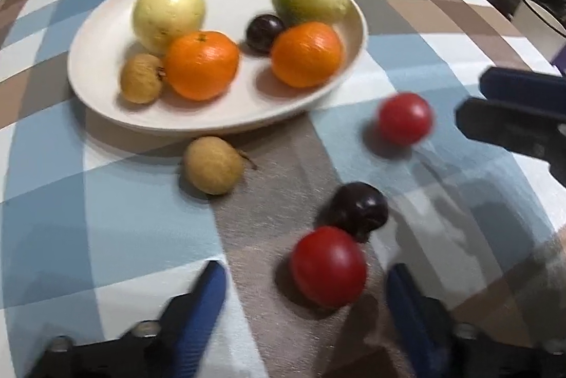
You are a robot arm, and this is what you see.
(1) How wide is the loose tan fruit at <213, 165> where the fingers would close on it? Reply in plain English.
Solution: 28mm or so.
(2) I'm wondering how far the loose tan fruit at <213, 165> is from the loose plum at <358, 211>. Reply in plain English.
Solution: Just about 63mm.
